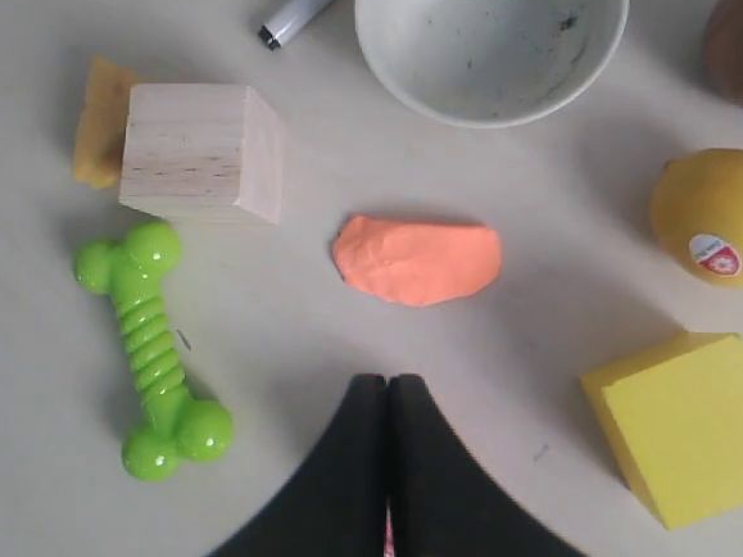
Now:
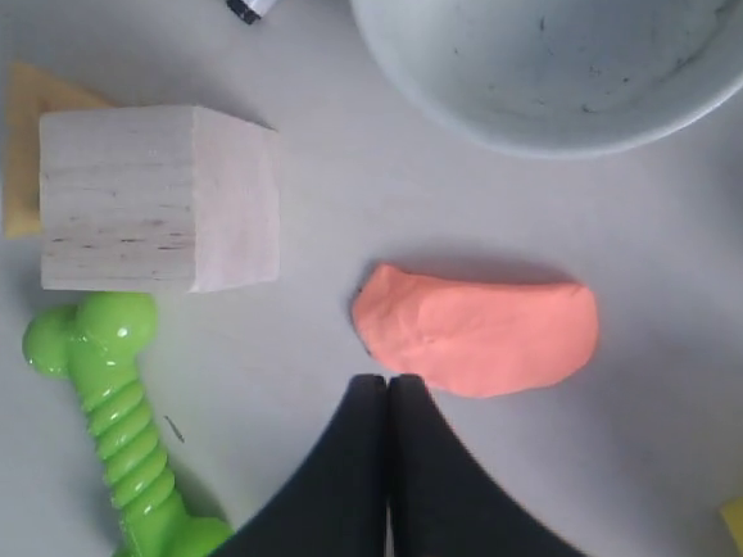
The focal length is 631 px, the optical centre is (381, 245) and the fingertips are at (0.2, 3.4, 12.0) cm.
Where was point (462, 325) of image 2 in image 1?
[411, 252]
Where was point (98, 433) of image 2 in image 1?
[127, 332]
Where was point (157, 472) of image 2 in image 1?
[172, 365]
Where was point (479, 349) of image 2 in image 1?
[422, 270]
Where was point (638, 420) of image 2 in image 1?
[525, 318]
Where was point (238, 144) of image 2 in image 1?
[266, 120]
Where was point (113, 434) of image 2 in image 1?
[140, 333]
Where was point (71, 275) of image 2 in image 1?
[143, 193]
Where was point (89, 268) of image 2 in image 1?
[158, 188]
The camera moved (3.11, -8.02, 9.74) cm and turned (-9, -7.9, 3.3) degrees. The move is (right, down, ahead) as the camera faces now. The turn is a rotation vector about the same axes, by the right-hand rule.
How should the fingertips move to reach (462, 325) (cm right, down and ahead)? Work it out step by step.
Match in image 1: (411, 252)
Lens distortion: small
Corrected for the turn = (411, 252) rotated by (9, 7.9, -3.3) degrees = (498, 147)
Parallax in y = 147 − 325 = -178 px
Pixels from centre = 147 − 245 = -98 px
Depth = (focal length × move down − pixels from centre × move ahead) ÷ parallax = (631 × (-8.02) − (-98) × 9.74) ÷ (-178) = (-5060.62 − (-954.52)) ÷ (-178) = -4106.1 ÷ (-178) = 23.1 cm
Right of the camera = (x − centre x) × depth ÷ focal length = (462 − 381) × 23.1 ÷ 631 = 3.0 cm
Down from the camera = (y − centre y) × depth ÷ focal length = (325 − 245) × 23.1 ÷ 631 = 2.9 cm
From the fingertips = (right, down, depth) − fingertips = (3.0, 2.9, 23.1) − (0.2, 3.4, 12.0) = (2.8, -0.5, 11.1) cm
Between the fingers? no
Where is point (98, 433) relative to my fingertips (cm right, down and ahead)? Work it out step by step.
Match in image 1: (127, 332)
Lens distortion: small
Corrected for the turn = (127, 332) rotated by (9, 7.9, -3.3) degrees = (228, 242)
Parallax in y = 242 − 433 = -191 px
Pixels from centre = 242 − 245 = -3 px
Depth = (focal length × move down − pixels from centre × move ahead) ÷ parallax = (631 × (-8.02) − (-3) × 9.74) ÷ (-191) = (-5060.62 − (-29.22)) ÷ (-191) = -5031.4 ÷ (-191) = 26.3 cm
Right of the camera ≈ -11.7 cm
Down from the camera ≈ 7.7 cm
From the fingertips = (right, down, depth) − fingertips = (-11.7, 7.7, 26.3) − (0.2, 3.4, 12.0) = (-11.9, 4.3, 14.3) cm
Between the fingers? no
